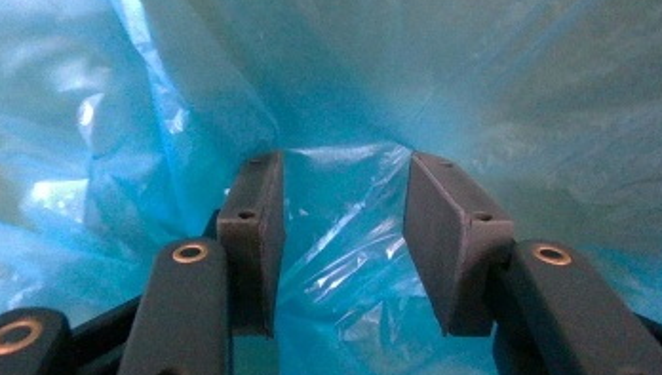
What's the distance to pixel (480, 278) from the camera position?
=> 79 mm
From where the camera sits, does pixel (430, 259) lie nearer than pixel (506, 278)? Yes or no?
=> no
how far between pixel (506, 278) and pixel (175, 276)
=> 55 mm
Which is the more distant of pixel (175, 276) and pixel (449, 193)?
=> pixel (449, 193)
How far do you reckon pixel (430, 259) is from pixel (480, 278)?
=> 15 mm
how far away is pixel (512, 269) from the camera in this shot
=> 72 mm
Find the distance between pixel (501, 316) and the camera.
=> 74 mm
